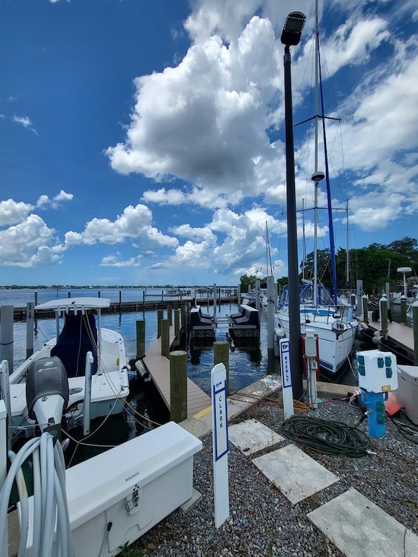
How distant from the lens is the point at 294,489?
242cm

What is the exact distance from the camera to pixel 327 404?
4345 mm

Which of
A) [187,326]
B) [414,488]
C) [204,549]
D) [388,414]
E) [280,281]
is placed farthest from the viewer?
[280,281]

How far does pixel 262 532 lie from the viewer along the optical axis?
2.00 meters

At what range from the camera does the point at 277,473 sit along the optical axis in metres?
2.66

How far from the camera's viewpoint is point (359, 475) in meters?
2.63

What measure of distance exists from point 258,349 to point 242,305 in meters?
6.31

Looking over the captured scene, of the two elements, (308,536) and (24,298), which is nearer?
(308,536)

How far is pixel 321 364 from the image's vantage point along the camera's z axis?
8335 millimetres

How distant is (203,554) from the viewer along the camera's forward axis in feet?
5.98

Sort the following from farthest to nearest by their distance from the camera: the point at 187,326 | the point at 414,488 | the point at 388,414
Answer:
the point at 187,326 > the point at 388,414 > the point at 414,488

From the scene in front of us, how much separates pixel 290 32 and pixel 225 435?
19.0ft

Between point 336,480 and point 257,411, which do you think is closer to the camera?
point 336,480

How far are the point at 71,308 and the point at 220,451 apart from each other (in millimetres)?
5015

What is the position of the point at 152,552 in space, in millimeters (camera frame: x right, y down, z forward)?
(-407, 1991, 1833)

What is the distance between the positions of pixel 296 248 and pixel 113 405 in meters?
4.54

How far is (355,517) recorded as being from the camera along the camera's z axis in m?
2.12

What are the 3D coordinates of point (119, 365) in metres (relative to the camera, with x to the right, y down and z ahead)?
(-2.12, 2.09, 6.09)

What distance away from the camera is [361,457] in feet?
9.56

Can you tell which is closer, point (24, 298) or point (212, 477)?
point (212, 477)

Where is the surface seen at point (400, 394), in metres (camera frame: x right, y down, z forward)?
(2.96, 1.81, 3.98)

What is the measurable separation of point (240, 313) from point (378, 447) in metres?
14.0

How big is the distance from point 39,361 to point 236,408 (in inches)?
115
